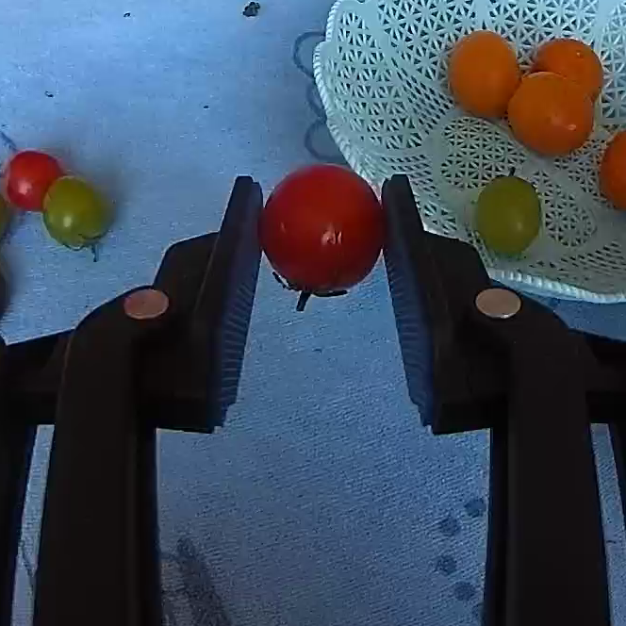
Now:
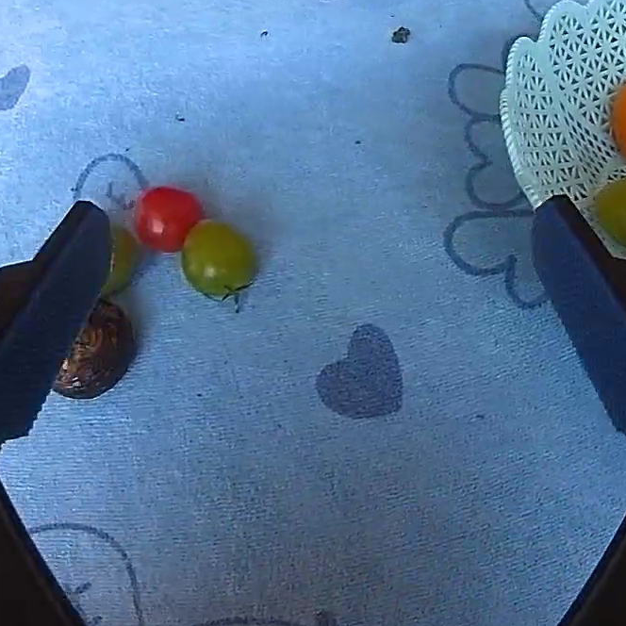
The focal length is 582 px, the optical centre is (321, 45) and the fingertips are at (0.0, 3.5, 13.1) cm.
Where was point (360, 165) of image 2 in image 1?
[208, 126]
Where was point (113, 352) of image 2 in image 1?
out of view
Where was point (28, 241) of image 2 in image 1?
out of view
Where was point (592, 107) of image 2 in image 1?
[428, 64]
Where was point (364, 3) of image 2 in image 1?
out of view
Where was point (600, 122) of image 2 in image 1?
[437, 77]
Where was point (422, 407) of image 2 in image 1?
[263, 342]
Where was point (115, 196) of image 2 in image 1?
out of view
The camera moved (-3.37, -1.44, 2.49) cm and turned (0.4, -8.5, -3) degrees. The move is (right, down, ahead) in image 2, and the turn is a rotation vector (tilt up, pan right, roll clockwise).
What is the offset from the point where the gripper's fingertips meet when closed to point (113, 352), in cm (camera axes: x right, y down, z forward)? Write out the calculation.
In image 1: out of view, so can't triangulate
Depth ≈ 17.4 cm
Right of the camera ≈ -7.3 cm
Down from the camera ≈ 10.7 cm
From the fingertips = (right, down, depth) − fingertips = (-7.3, 10.7, 17.4) − (0.0, 3.5, 13.1) = (-7.3, 7.2, 4.3) cm
Between the fingers? no
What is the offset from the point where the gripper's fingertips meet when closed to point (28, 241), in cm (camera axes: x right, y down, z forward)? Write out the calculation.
In image 1: out of view, so can't triangulate
Depth ≈ 22.6 cm
Right of the camera ≈ -13.1 cm
Down from the camera ≈ 8.8 cm
From the fingertips = (right, down, depth) − fingertips = (-13.1, 8.8, 22.6) − (0.0, 3.5, 13.1) = (-13.1, 5.3, 9.5) cm
Between the fingers? no
